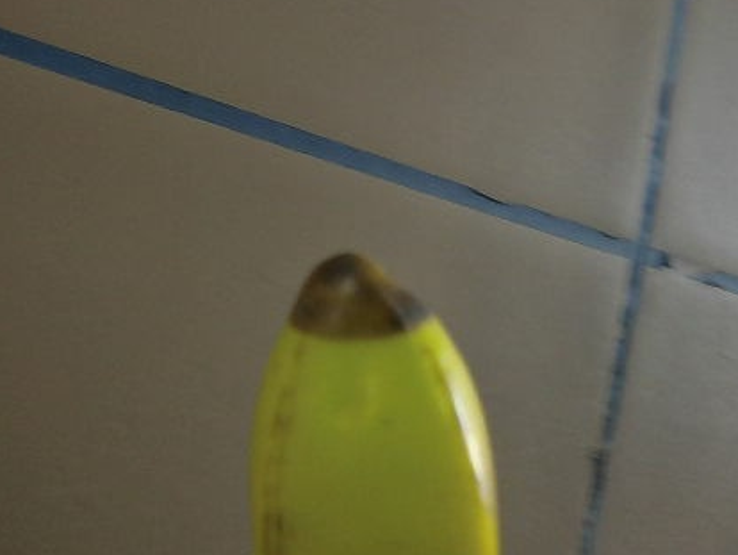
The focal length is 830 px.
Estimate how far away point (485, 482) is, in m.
0.128
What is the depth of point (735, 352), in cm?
48.7
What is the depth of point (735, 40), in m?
0.487
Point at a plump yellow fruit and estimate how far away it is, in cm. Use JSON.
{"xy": [371, 452], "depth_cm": 12.1}
